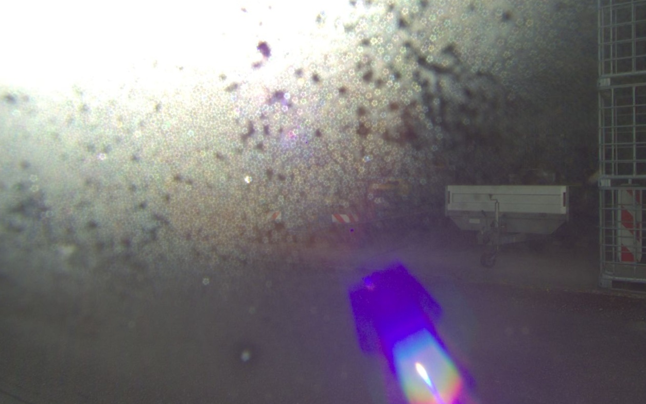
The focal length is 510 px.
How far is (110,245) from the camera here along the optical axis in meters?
10.3

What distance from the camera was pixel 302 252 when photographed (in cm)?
911

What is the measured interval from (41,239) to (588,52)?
49.0 feet

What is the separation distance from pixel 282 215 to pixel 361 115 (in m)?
14.7

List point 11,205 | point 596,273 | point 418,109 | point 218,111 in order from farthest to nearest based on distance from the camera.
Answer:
point 218,111, point 418,109, point 11,205, point 596,273

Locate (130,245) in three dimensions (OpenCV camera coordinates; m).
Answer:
(-3.71, 0.80, 9.79)

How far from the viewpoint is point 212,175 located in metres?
11.1

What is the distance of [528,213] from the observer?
7.89m

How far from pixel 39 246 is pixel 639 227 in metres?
10.7

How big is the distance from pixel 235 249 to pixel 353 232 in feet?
7.37

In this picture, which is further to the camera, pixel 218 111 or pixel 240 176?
pixel 218 111

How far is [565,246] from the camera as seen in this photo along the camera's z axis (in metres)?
9.07

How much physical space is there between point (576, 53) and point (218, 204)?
10.9 metres

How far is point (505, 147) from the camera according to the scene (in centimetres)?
2026

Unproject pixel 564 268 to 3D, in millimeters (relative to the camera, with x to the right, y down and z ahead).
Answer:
(3495, 922, 7378)

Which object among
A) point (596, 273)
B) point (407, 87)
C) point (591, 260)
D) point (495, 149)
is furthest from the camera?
point (495, 149)

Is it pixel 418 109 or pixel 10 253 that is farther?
pixel 418 109

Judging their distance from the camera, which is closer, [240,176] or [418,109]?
[240,176]

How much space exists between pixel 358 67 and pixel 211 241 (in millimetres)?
8542

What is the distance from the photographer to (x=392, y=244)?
10.1 m

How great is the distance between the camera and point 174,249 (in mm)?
9632

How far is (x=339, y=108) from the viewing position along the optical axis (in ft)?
72.8

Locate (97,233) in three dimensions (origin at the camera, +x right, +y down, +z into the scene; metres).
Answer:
(-4.90, 0.65, 11.03)
